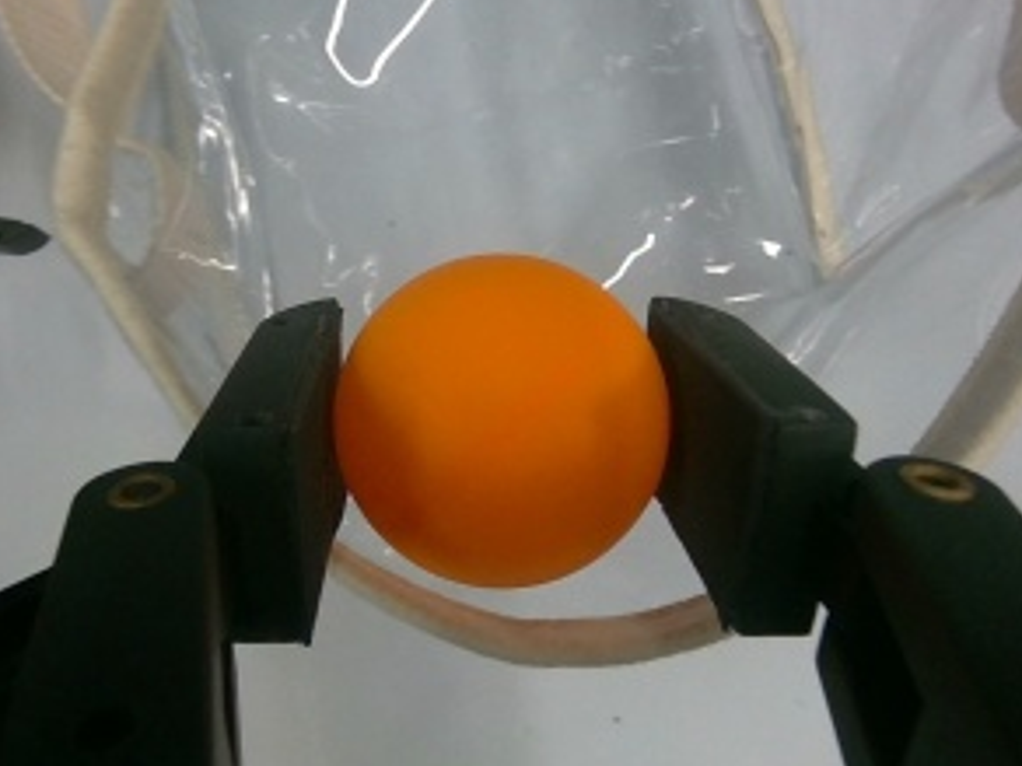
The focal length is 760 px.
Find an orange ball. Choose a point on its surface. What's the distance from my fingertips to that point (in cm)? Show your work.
Where the fingertips would meet: at (500, 421), depth ≈ 11.2 cm
Orange ball: at (498, 407), depth ≈ 8.8 cm
Forward = object depth - fingertip depth = 8.8 - 11.2 = -2.4 cm
Right of the fingertips ≈ -0.2 cm
Down from the fingertips ≈ -0.3 cm
Total distance = √(forward² + right² + down²) = √((-2.4)² + (-0.2)² + (-0.3)²) = 2.4 cm
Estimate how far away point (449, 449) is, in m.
0.088
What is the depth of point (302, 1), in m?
0.324
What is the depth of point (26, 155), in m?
0.333
